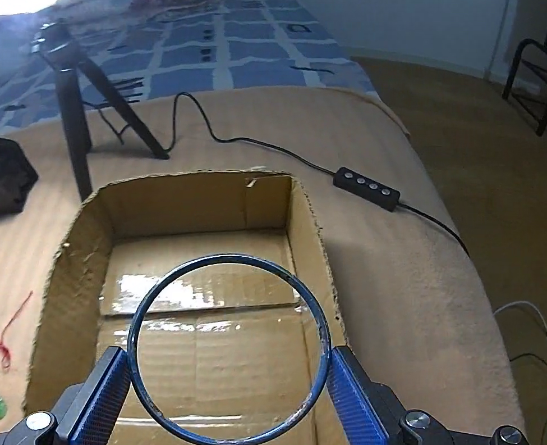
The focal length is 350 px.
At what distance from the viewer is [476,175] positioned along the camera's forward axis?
94.8 centimetres

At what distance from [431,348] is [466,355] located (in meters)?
0.035

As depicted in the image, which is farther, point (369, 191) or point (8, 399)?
point (369, 191)

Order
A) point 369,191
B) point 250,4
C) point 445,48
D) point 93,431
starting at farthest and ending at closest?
point 445,48 → point 250,4 → point 369,191 → point 93,431

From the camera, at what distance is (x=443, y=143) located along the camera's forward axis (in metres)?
1.053

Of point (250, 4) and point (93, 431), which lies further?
point (250, 4)

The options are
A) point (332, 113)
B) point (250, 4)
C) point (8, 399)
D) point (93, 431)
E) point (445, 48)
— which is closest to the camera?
point (93, 431)

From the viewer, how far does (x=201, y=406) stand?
0.196 meters

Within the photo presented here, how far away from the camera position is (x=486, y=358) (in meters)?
0.232

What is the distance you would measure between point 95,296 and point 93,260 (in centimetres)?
2.9

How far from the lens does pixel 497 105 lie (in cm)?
134.3

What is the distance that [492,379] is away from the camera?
0.219m

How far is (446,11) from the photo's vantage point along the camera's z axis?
132.4cm

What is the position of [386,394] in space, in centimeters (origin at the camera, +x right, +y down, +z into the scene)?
(3.3, 4.7, 8.6)

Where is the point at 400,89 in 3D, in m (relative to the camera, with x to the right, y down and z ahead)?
(0.540, -0.560, 1.309)

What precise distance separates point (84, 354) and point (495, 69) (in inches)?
84.90

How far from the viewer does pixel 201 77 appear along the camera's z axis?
0.565 m

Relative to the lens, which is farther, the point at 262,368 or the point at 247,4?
the point at 247,4

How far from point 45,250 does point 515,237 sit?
1021mm

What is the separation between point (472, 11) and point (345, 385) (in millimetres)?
1940

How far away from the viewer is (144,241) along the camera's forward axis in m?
0.285

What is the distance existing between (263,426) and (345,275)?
0.138 metres

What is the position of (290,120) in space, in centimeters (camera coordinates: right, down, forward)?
(2.4, -13.4, 44.2)
